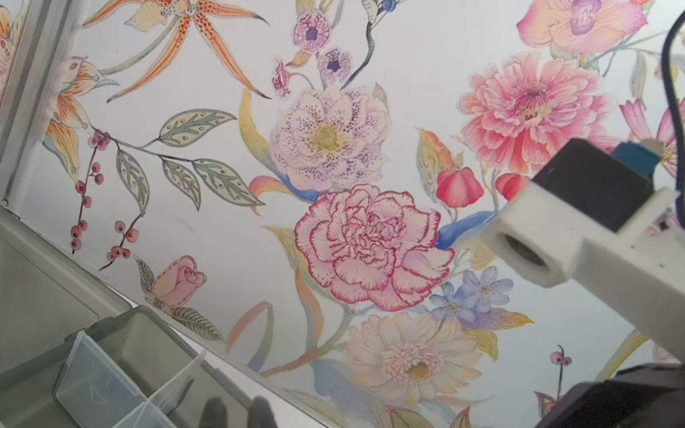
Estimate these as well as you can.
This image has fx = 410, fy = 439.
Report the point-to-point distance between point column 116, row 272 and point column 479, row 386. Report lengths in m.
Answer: 0.428 meters
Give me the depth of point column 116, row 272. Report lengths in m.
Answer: 0.454 meters
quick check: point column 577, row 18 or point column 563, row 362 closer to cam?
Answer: point column 577, row 18
